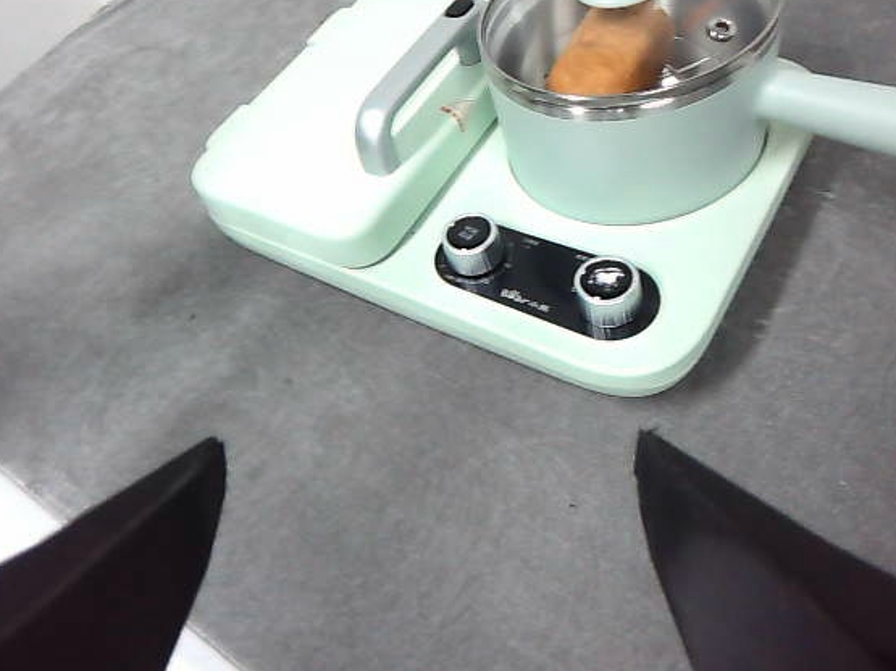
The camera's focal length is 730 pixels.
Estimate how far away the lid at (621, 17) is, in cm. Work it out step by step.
Real span ≈ 15.1 cm
Endpoints: (485, 17), (777, 17)
Apparent span = 777 - 485 = 292 px
Depth = focal length * real span / apparent span = 730 * 15.1 / 292 = 37.8 cm
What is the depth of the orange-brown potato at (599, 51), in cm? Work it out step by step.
Real span ≈ 6.0 cm
Endpoints: (557, 58), (672, 41)
Apparent span = sqrt((672 - 557)^2 + (58 - 41)^2) = 116 px
Depth = focal length * real span / apparent span = 730 * 6.0 / 116 = 37.8 cm
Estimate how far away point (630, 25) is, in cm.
38.1
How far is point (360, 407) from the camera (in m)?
0.453
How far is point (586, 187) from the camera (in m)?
0.401
